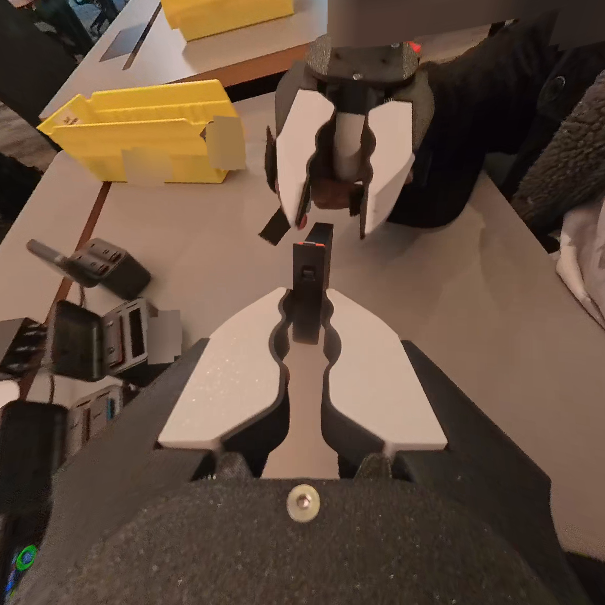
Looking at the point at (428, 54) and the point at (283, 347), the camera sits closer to the point at (283, 347).
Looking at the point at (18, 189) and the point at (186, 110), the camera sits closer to the point at (186, 110).
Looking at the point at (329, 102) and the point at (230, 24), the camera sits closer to the point at (329, 102).
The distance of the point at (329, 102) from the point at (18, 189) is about 257 cm.
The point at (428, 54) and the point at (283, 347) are 69 cm apart.
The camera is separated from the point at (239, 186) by 45 cm.
